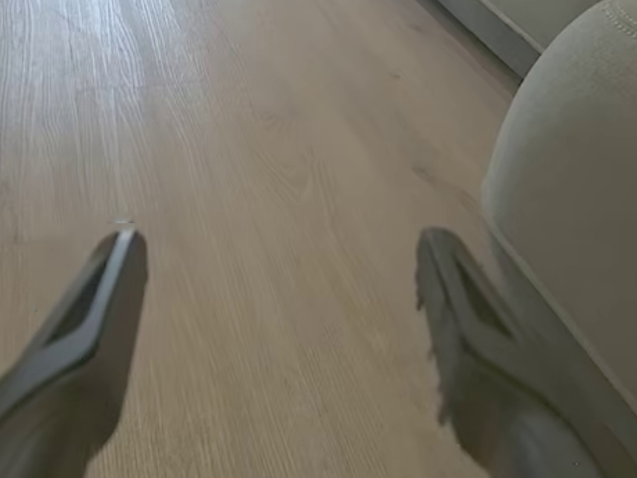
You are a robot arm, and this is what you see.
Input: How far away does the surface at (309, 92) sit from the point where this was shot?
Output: 1006 mm
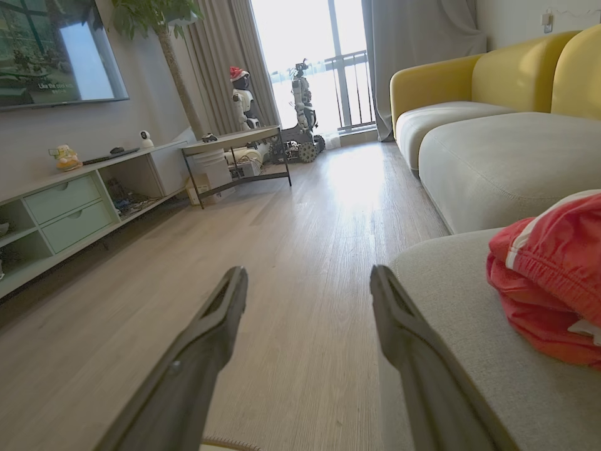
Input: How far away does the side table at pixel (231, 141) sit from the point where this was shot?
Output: 2261 mm
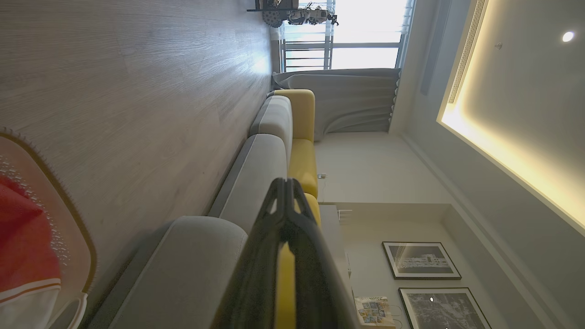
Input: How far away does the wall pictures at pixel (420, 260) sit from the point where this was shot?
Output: 2316 mm
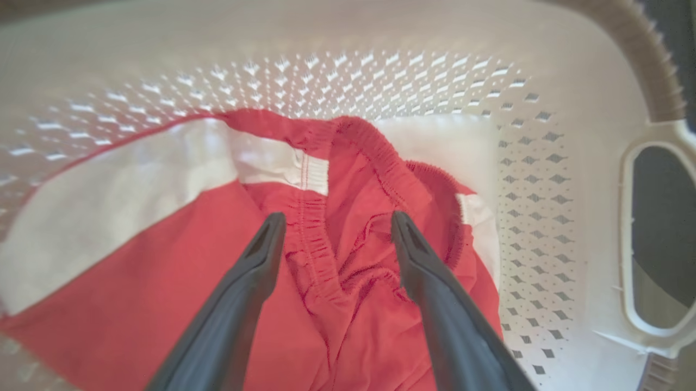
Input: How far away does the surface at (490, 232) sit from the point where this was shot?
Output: 186 mm
